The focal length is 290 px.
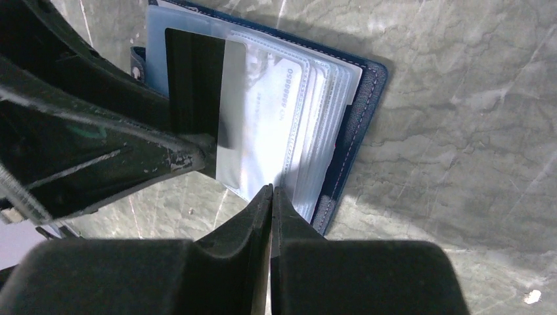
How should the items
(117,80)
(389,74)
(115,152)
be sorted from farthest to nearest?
(117,80) → (115,152) → (389,74)

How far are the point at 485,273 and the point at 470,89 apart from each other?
0.264 feet

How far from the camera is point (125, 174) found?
149 millimetres

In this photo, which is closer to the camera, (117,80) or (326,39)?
(326,39)

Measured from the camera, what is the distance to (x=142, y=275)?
0.101 ft

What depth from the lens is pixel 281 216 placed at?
9.8 cm

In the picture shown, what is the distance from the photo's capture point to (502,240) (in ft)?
0.374

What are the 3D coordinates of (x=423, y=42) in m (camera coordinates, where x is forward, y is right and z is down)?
(0.106, 0.053, -0.043)

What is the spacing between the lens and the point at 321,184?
14.7 cm

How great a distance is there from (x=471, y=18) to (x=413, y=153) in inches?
2.11

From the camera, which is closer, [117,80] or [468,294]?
[468,294]

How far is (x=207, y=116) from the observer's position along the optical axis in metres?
0.166

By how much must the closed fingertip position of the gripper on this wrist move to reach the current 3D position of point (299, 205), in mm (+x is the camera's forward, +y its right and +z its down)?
(2, 14, 7)

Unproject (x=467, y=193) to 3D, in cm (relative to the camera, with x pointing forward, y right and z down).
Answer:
(11.6, 7.5, 1.5)

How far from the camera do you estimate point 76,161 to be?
0.462 ft

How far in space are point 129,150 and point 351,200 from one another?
0.386 ft

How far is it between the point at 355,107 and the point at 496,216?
7.2cm

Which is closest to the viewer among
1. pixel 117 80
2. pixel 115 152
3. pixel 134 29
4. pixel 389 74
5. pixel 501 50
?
pixel 501 50

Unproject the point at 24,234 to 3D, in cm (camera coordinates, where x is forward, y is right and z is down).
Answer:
(70.3, -64.6, 19.6)

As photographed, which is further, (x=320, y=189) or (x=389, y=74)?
(x=320, y=189)

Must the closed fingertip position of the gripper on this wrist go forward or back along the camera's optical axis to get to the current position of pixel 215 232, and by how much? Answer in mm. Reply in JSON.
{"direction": "back", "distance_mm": 63}

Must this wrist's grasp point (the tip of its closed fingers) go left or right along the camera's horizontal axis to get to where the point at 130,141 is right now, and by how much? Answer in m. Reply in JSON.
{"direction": "left", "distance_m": 0.071}

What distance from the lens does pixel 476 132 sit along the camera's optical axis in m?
0.106

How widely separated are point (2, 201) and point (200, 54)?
11.7cm

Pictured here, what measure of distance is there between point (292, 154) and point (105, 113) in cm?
9.2

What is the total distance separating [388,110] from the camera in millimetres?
123

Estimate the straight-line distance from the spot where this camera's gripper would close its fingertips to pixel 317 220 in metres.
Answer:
0.032
